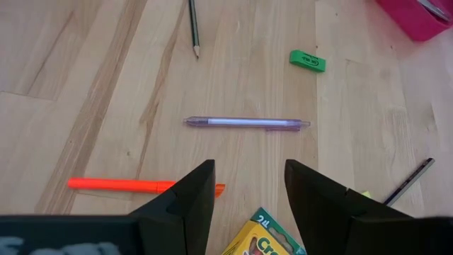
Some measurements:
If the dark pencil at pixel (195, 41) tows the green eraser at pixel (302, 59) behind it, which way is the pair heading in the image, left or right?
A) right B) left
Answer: B) left
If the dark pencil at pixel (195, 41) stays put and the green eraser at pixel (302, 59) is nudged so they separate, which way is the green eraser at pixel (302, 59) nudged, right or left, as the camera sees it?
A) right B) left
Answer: A) right
